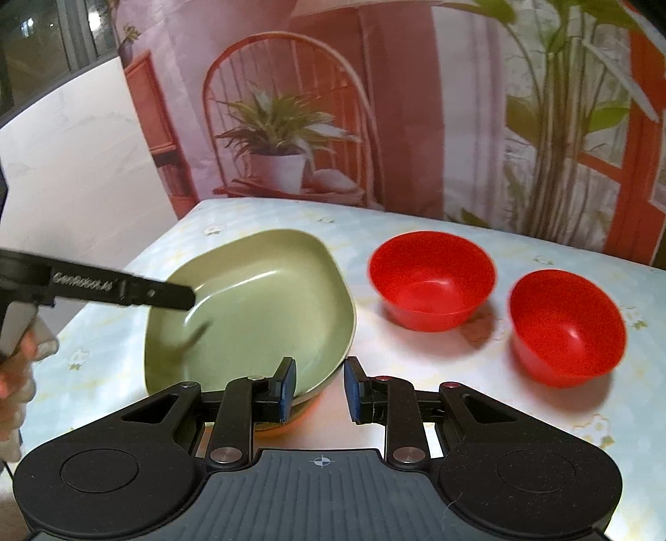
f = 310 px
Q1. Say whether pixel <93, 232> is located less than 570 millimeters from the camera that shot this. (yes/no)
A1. no

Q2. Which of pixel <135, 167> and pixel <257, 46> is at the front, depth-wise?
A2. pixel <257, 46>

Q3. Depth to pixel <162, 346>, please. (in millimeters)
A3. roughly 200 millimeters

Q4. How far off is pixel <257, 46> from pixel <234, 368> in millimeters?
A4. roughly 558 millimeters

